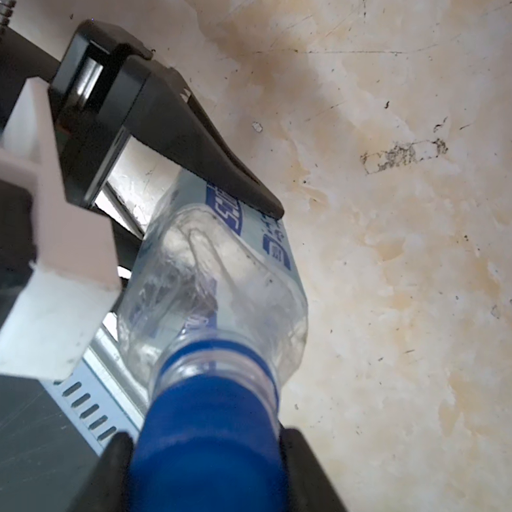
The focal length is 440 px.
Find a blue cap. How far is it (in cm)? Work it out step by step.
Location: (205, 465)
Opposite edges: (129, 473), (282, 466)
Span in pixels = √((282 − 129)² + (473 − 466)²) = 153 px
Real span ≈ 2.7 cm
Depth = focal length × real span / span in pixels = 440 × 2.7 / 153 = 7.8 cm
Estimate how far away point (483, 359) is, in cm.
32.8
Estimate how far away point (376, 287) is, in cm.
32.1
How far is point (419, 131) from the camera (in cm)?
29.9
